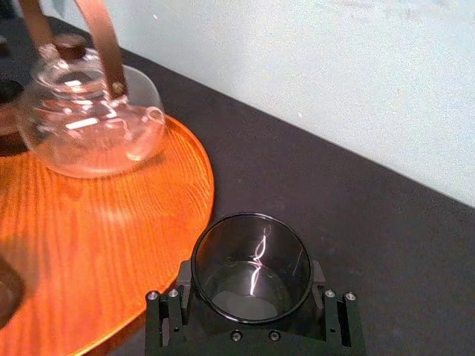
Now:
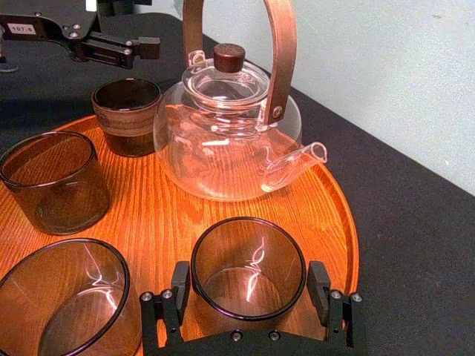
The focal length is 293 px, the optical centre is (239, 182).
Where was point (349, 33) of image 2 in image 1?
[204, 16]
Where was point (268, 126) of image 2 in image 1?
[118, 102]
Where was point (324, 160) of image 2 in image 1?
[160, 121]
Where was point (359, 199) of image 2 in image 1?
[226, 155]
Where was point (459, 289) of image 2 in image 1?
[298, 207]
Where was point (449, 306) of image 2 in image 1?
[289, 220]
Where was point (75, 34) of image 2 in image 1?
out of view
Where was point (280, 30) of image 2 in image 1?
[91, 17]
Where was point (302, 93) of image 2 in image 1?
[183, 76]
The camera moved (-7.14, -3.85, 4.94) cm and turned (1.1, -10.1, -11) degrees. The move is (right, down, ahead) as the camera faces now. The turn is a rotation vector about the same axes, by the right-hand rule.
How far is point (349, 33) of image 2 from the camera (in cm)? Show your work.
Same point in image 1: (204, 16)
Lens distortion: small
Corrected for the turn = (204, 16) rotated by (-1.1, 10.1, 11) degrees = (287, 24)
Shift in x = 287 - 349 = -62 px
Pixels from centre = 287 - 239 = 48 px
Depth = (focal length * move right - pixels from centre * move ahead) / shift = (293 * (-7.14) - 48 * 4.94) / (-62) = (-2092.02 - 237.12) / (-62) = -2329.14 / (-62) = 37.6 cm
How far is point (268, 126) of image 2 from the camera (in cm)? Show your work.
Same point in image 1: (118, 102)
Lens distortion: small
Corrected for the turn = (118, 102) rotated by (-1.1, 10.1, 11) degrees = (191, 96)
Shift in x = 191 - 268 = -77 px
Pixels from centre = 191 - 239 = -48 px
Depth = (focal length * move right - pixels from centre * move ahead) / shift = (293 * (-7.14) - (-48) * 4.94) / (-77) = (-2092.02 - (-237.12)) / (-77) = -1854.9 / (-77) = 24.1 cm
